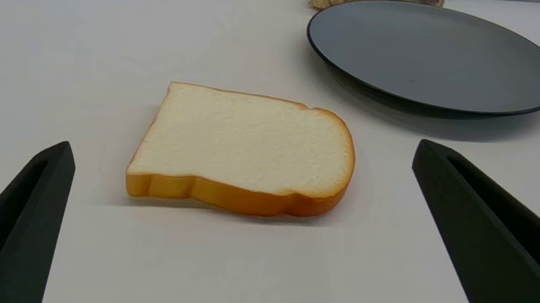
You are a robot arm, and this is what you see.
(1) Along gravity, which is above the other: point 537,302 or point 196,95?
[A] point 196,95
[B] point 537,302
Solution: [B] point 537,302
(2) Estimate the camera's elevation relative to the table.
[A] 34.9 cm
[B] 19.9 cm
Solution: [B] 19.9 cm
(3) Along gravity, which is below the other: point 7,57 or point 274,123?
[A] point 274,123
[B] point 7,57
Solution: [B] point 7,57
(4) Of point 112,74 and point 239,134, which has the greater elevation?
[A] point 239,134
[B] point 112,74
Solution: [A] point 239,134
